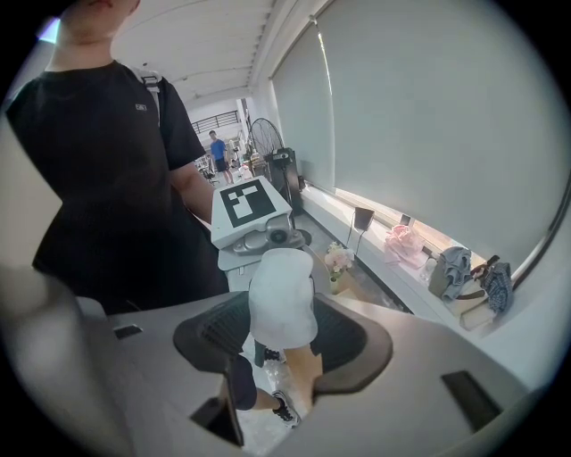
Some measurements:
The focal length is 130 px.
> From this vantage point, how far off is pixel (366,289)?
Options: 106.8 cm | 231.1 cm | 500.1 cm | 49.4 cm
106.8 cm
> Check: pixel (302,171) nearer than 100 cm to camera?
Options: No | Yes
No
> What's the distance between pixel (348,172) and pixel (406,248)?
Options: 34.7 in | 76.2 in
34.7 in
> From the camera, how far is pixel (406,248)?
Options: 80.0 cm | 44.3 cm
80.0 cm
